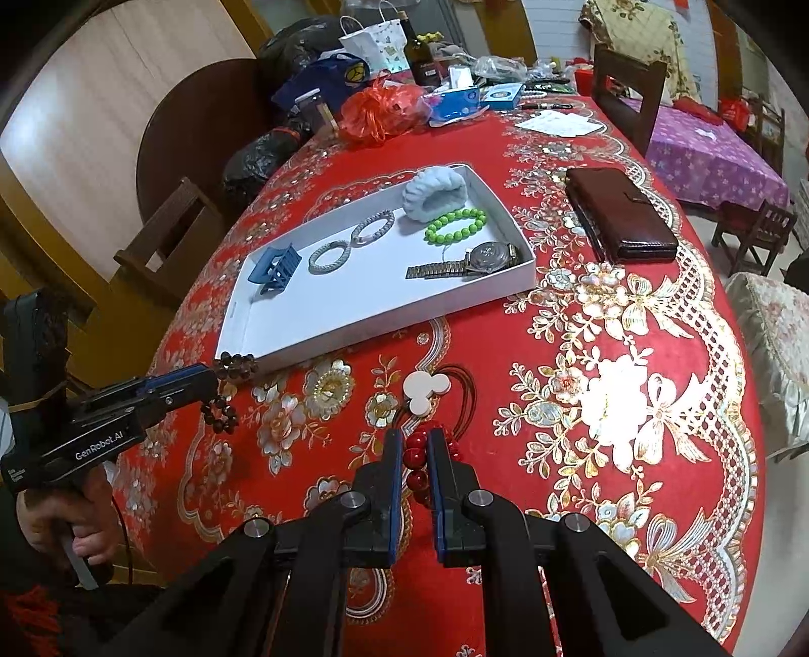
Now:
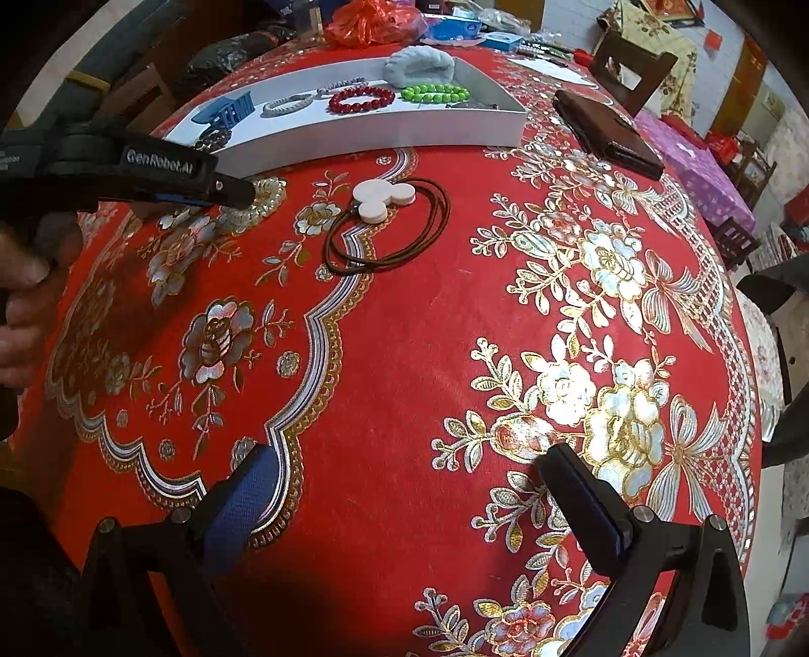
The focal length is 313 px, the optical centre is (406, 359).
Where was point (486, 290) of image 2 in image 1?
[503, 466]
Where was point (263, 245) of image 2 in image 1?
[346, 434]
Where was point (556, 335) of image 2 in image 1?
[553, 493]
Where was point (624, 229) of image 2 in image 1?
[631, 359]
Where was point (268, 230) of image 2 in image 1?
[347, 420]
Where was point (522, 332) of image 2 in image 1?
[527, 496]
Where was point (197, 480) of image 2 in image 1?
hidden
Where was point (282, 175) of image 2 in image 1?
[346, 357]
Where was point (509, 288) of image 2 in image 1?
[520, 461]
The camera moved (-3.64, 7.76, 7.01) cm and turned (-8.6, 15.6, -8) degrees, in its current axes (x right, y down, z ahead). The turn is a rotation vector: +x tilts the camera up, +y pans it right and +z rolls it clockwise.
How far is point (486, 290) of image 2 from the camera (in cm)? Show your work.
Match in image 1: (503, 466)
Lens distortion: too large to triangulate
Estimated depth ≈ 14.0 cm
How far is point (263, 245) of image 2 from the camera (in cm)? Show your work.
Match in image 1: (346, 434)
Lens distortion: too large to triangulate
Estimated depth ≈ 15.5 cm
